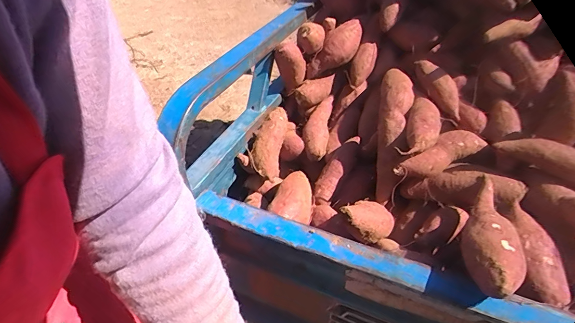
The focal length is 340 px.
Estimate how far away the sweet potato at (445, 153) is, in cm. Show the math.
Opposite edges: (397, 175), (475, 134)
Real size ≈ 13.9 cm
Apparent size = √((475 − 397)² + (175 − 134)²) = 88 px
Distance from the camera = focal length × real size / apparent size = 340 × 13.9 / 88 = 53.7 cm
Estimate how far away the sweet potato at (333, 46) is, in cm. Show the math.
Opposite edges: (353, 18), (319, 76)
Real size ≈ 13.4 cm
Apparent size = √((353 − 319)² + (76 − 18)²) = 67 px
Distance from the camera = focal length × real size / apparent size = 340 × 13.4 / 67 = 68.0 cm
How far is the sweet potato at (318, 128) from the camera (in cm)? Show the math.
Opposite edges: (324, 99), (316, 161)
Real size ≈ 12.3 cm
Apparent size = √((324 − 316)² + (161 − 99)²) = 63 px
Distance from the camera = focal length × real size / apparent size = 340 × 12.3 / 63 = 66.4 cm
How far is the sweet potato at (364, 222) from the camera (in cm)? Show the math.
Opposite edges: (345, 219), (394, 219)
Real size ≈ 7.3 cm
Apparent size = 394 − 345 = 49 px
Distance from the camera = focal length × real size / apparent size = 340 × 7.3 / 49 = 50.7 cm
